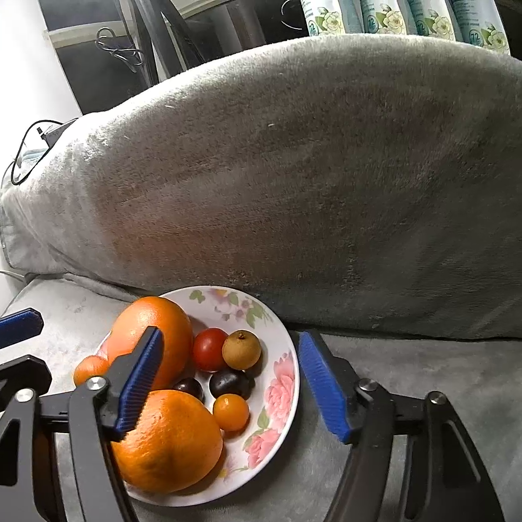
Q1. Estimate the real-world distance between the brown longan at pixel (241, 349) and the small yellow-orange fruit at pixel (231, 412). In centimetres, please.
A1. In the real scene, the brown longan at pixel (241, 349) and the small yellow-orange fruit at pixel (231, 412) are separated by 4.2 cm, point to point.

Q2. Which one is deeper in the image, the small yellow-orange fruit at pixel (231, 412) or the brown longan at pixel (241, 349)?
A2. In terms of distance to the camera, between the brown longan at pixel (241, 349) and the small yellow-orange fruit at pixel (231, 412) the larger belongs to the brown longan.

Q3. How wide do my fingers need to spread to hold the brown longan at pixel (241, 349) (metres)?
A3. A gripper closing on the brown longan at pixel (241, 349) needs an opening of about 0.026 m.

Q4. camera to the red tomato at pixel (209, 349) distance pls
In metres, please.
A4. The distance from the camera to the red tomato at pixel (209, 349) is 0.180 m.

